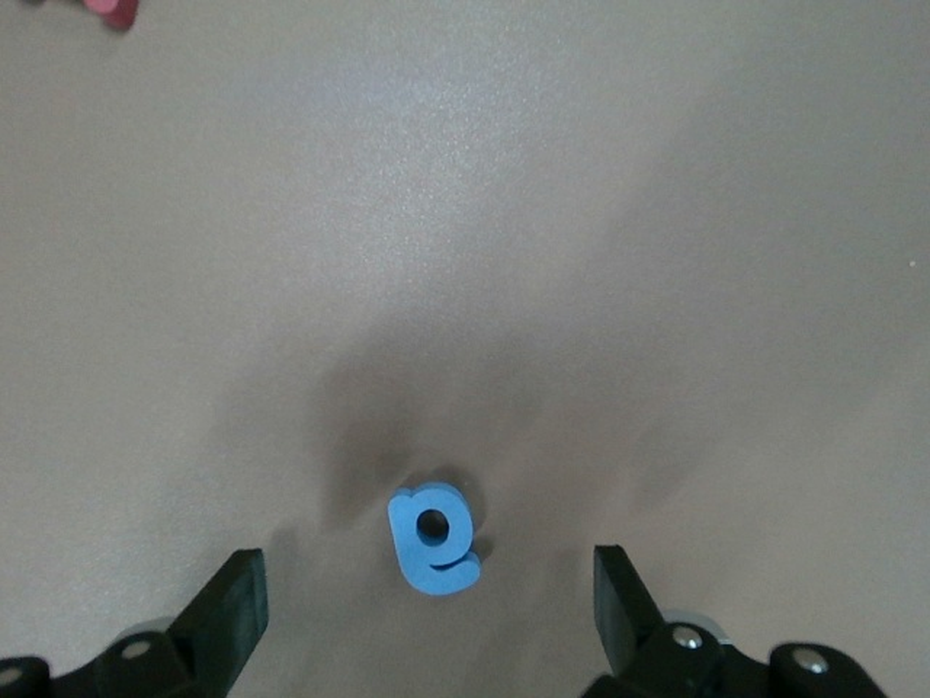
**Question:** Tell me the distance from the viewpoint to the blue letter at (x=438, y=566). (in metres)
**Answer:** 0.168 metres.

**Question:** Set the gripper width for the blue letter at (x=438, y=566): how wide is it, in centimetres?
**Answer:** Something like 2.3 centimetres.

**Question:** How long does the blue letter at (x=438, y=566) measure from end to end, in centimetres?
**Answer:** 3.4 centimetres, roughly.

